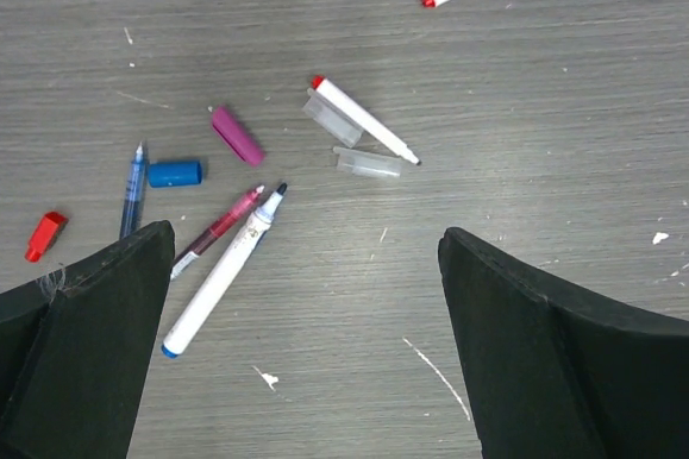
### Does the magenta cap at (232,132) lie left or right of the jaws?
left

### How far do the fingertips need to slide left or right to match up with the blue pen? Use cm.
left by 10.6 centimetres

### Can you tell me the distance from the gripper's fingers to the blue cap at (163,174)? Use cm.
16.3 centimetres

### if the hand moves 7 centimetres straight ahead, does it still fall short of the blue pen
Reply YES or NO.
YES

### How much does the wrist need to advance for the fingertips to be even with the magenta cap at (232,132)? Use cm.
12.1 centimetres

